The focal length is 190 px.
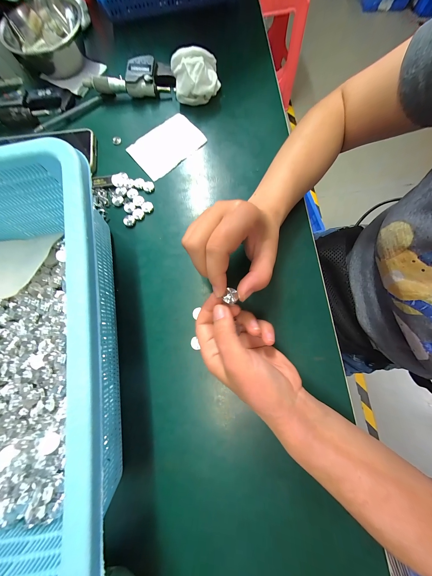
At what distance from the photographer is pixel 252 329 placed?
0.166m

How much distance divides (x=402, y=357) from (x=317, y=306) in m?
0.156

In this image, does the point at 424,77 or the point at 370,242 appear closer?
the point at 424,77

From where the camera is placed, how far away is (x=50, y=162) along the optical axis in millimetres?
176

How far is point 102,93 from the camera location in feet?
0.995

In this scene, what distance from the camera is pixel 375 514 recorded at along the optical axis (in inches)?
5.46

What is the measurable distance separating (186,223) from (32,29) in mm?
409

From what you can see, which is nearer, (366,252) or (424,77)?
(424,77)

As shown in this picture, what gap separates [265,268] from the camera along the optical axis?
16.1 centimetres

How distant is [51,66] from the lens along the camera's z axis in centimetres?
30.3

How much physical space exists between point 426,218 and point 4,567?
0.459 meters

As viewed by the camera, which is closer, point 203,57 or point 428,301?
point 428,301

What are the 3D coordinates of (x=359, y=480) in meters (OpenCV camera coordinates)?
(0.109, 0.147, 0.141)

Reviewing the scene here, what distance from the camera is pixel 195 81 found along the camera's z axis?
26.2cm

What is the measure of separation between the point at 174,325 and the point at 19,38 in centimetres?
54.2

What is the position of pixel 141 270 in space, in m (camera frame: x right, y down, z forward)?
(-0.100, -0.024, 0.248)

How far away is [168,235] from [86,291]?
13.8 cm

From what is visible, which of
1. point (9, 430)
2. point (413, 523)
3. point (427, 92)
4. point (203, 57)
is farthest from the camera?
point (203, 57)

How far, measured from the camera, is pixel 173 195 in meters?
0.268

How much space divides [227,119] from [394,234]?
0.285m

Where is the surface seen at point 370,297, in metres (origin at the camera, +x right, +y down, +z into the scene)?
(0.221, 0.014, 0.266)

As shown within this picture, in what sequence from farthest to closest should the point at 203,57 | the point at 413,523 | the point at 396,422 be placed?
the point at 396,422, the point at 203,57, the point at 413,523

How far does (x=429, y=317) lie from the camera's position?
179mm
